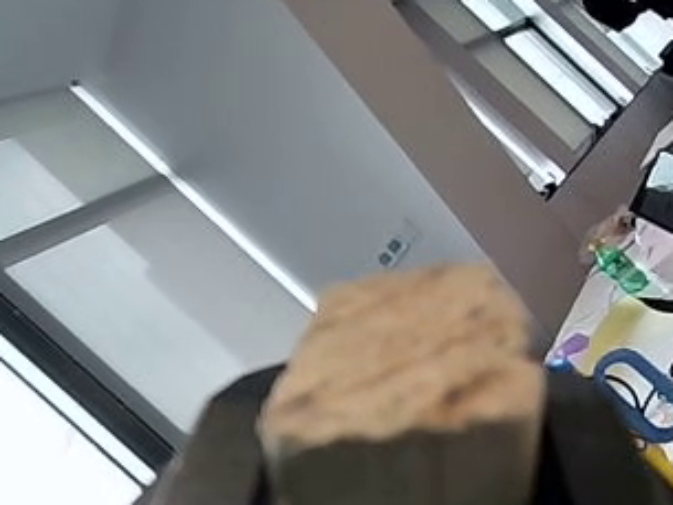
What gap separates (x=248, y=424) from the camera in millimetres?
72

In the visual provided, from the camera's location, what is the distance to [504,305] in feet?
0.25

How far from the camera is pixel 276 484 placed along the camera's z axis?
0.205 ft

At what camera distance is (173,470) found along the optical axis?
6.8 cm

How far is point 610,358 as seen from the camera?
588 mm

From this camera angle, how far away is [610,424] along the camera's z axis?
0.07 meters

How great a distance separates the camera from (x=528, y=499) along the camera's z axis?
6.2 cm

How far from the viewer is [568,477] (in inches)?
2.41

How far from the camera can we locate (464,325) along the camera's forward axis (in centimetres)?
7.3
